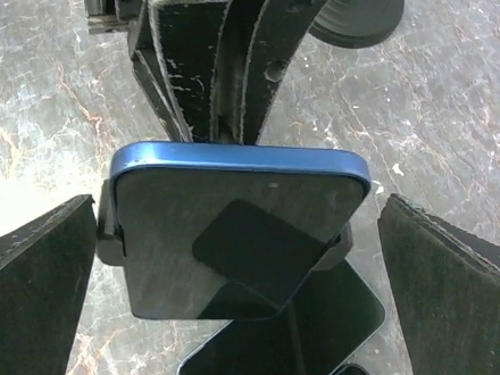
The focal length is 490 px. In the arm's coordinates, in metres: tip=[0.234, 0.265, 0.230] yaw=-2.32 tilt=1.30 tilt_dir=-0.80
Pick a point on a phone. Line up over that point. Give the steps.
Phone: at (233, 211)
Where the gripper would land: (237, 203)
Offset right in the picture ≈ -0.002 m
Offset up in the picture ≈ -0.005 m
Picture right, in the arm's axes = (cos(yaw), sin(yaw)) = (cos(-2.32), sin(-2.32)) = (-0.681, -0.732)
Picture up, in the arm's axes = (-sin(yaw), cos(yaw)) = (0.732, -0.681)
Move = offset right × picture right + offset up × picture up = -0.002 × (-0.681, -0.732) + (-0.005) × (0.732, -0.681) = (-0.002, 0.005) m
Target = tip + move = (0.234, 0.265) + (-0.002, 0.005) = (0.232, 0.270) m
Length of the move = √((-0.002)² + 0.005²) = 0.005 m
Already lined up (within 0.02 m)? 0.005 < 0.02, so yes
